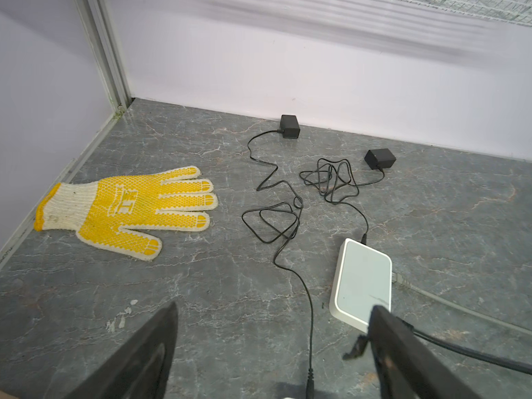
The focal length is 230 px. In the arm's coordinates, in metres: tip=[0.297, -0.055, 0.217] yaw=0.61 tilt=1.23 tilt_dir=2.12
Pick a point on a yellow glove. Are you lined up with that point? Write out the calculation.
Yellow glove: pixel (111, 206)
Spot straight below the gripper: (234, 388)
Offset right in the image ≈ -0.196 m
Offset up in the image ≈ 0.194 m
Image right, in the arm's axes = (cos(yaw), sin(yaw)) = (cos(0.61), sin(0.61)) = (0.820, 0.573)
Image up, in the arm's axes = (-sin(yaw), cos(yaw)) = (-0.573, 0.820)
Move = offset right × image right + offset up × image up = -0.196 × (0.820, 0.573) + 0.194 × (-0.573, 0.820) = (-0.272, 0.047) m
New position = tip + move = (0.297, -0.055) + (-0.272, 0.047) = (0.025, -0.008) m
Length of the move = √((-0.272)² + 0.047²) = 0.276 m
Lined up (within 0.02 m)? 0.276 ≥ 0.02, so no
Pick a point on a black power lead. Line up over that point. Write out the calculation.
Black power lead: pixel (283, 207)
Spot straight below the gripper: (234, 388)
Offset right in the image ≈ 0.064 m
Offset up in the image ≈ 0.226 m
Image right, in the arm's axes = (cos(yaw), sin(yaw)) = (cos(0.61), sin(0.61)) = (0.820, 0.573)
Image up, in the arm's axes = (-sin(yaw), cos(yaw)) = (-0.573, 0.820)
Move = offset right × image right + offset up × image up = 0.064 × (0.820, 0.573) + 0.226 × (-0.573, 0.820) = (-0.077, 0.222) m
New position = tip + move = (0.297, -0.055) + (-0.077, 0.222) = (0.220, 0.167) m
Length of the move = √((-0.077)² + 0.222²) = 0.235 m
Already lined up (within 0.02 m)? 0.235 ≥ 0.02, so no
